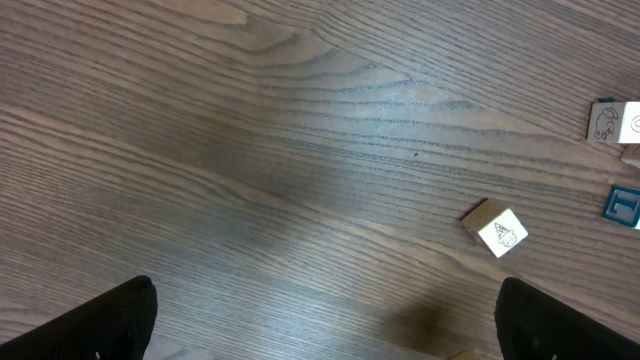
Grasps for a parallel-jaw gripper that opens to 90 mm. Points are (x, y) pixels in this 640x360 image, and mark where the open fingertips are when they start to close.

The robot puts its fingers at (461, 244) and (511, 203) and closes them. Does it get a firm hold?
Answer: Yes

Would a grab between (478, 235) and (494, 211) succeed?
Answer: No

